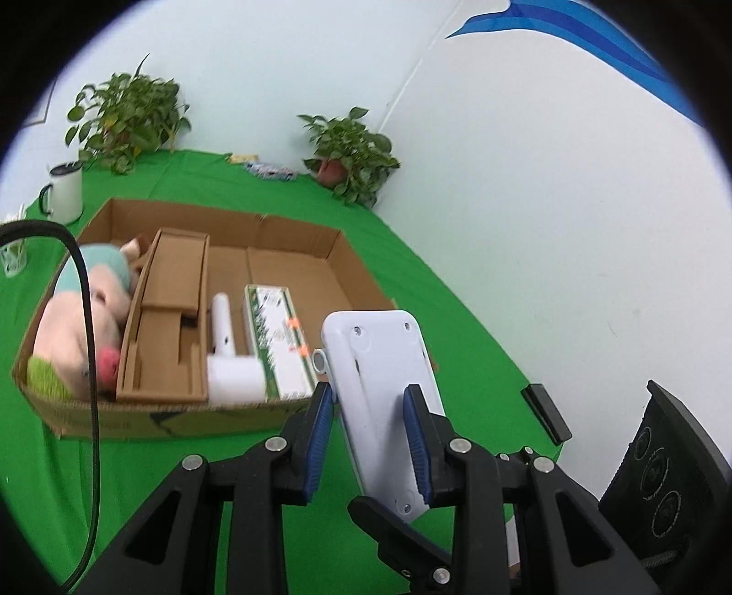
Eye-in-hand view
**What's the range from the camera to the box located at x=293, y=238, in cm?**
49.9 centimeters

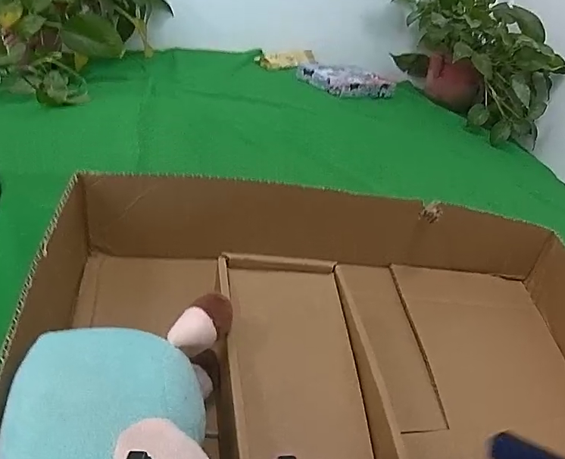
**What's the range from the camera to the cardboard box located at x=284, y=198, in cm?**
36.0 centimeters

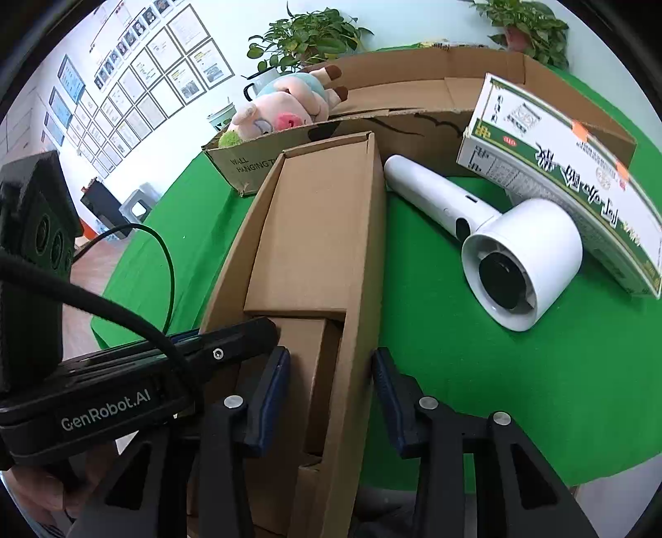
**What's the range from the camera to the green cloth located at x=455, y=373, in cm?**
12.1 centimeters

